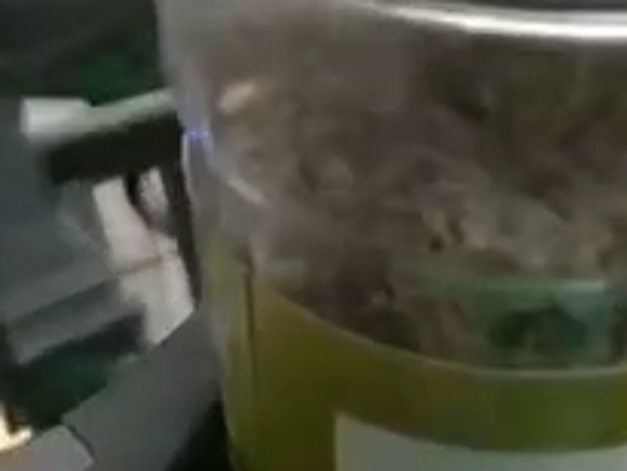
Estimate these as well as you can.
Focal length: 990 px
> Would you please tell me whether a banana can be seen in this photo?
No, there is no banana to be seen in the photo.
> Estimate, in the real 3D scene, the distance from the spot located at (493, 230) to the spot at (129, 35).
9 centimetres
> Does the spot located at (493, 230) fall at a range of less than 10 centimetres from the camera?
yes
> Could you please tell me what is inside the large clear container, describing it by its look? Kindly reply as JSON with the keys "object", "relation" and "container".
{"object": "brownish, clumpy material", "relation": "in", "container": "large clear container"}
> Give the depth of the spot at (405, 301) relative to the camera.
6 centimetres
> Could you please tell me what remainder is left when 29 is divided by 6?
The remainder is 5, since 6 times 4 is 24 and 29 minus 24 is 5.
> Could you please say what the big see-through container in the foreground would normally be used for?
It is normally used for storing things while keeping them visible from outside.
